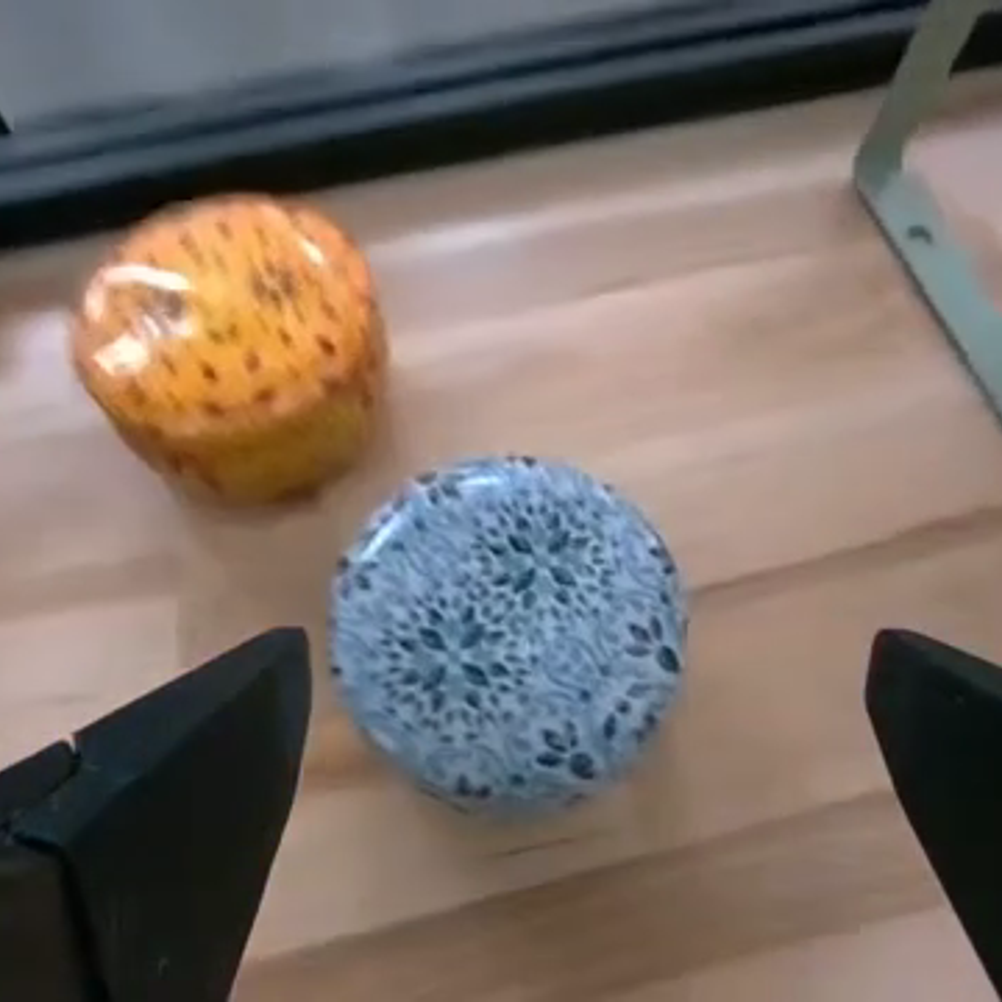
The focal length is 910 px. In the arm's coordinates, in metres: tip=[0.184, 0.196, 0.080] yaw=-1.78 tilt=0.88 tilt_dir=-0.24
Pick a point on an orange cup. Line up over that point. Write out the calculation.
Orange cup: at (229, 340)
Spot straight below the gripper: (561, 773)
Error right in the picture: about -0.064 m
Error up in the picture: about 0.080 m
Picture right, in the arm's axes = (cos(yaw), sin(yaw)) = (cos(-1.78), sin(-1.78)) = (-0.208, -0.978)
Picture up, in the arm's axes = (-sin(yaw), cos(yaw)) = (0.978, -0.208)
Move = error right * picture right + error up * picture up = -0.064 * (-0.208, -0.978) + 0.080 * (0.978, -0.208) = (0.092, 0.046) m
Goal = tip + move = (0.184, 0.196) + (0.092, 0.046) = (0.276, 0.242) m
Distance to move = sqrt(0.092^2 + 0.046^2) = 0.103 m
Already lined up (within 0.02 m)? 0.103 >= 0.02, so no
